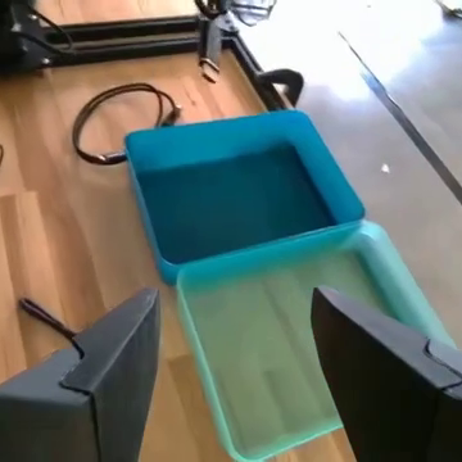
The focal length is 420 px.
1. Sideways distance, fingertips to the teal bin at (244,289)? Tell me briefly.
Roughly 4 cm to the right.
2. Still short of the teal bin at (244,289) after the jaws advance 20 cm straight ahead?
yes
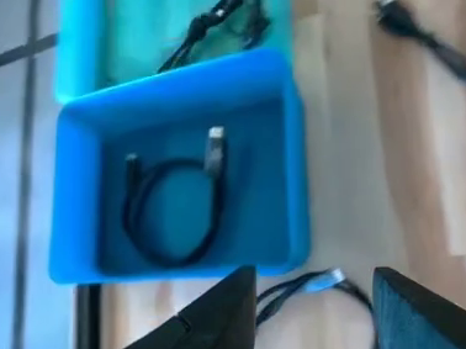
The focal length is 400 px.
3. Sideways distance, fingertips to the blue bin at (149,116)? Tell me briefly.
Roughly 15 cm to the left.
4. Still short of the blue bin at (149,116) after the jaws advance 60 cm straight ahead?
no
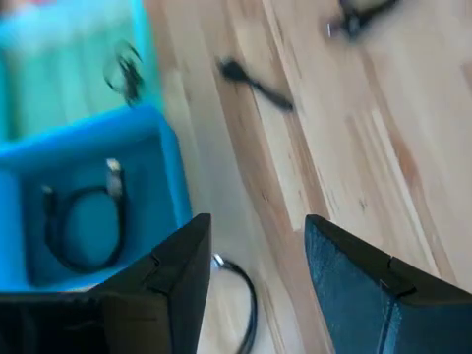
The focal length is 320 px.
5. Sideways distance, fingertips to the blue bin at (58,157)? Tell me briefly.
Roughly 25 cm to the left.
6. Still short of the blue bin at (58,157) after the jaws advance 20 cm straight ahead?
yes
